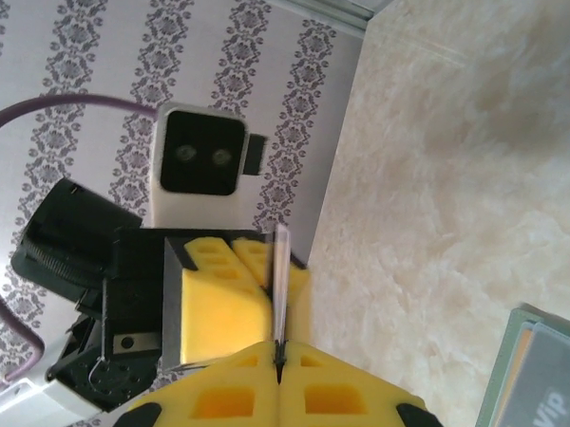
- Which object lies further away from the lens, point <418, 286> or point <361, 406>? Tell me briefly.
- Point <418, 286> is the farther one.
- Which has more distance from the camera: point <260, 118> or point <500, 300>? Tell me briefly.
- Point <260, 118> is further away.
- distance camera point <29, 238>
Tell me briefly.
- It's about 8.6 in away.
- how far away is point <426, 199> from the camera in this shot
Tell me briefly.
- Close to 15.7 in.
